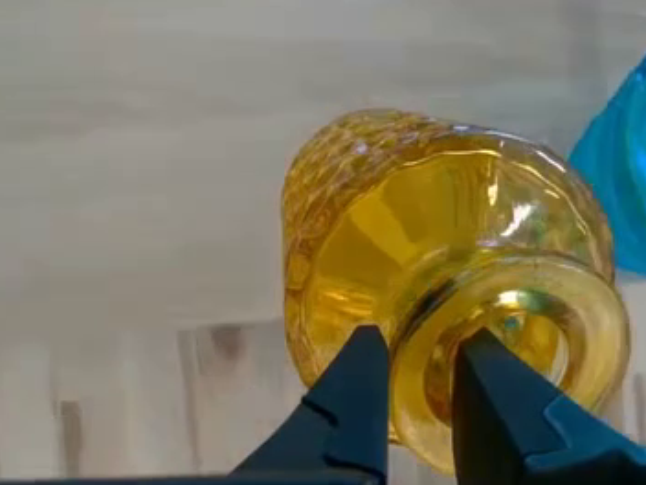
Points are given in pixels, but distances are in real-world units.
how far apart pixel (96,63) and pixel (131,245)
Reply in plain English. It comes to 7.1 centimeters.
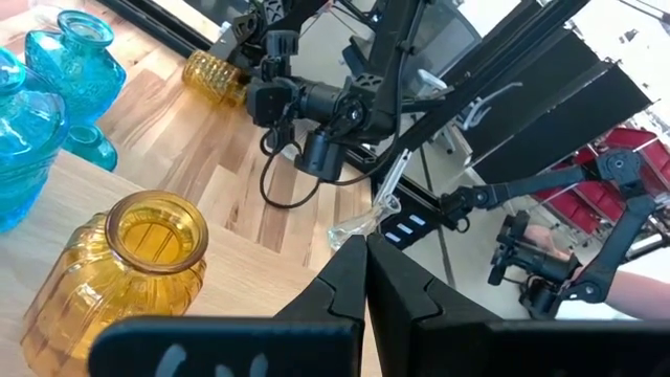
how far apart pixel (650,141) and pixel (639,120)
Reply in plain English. It comes to 25.0 centimeters.
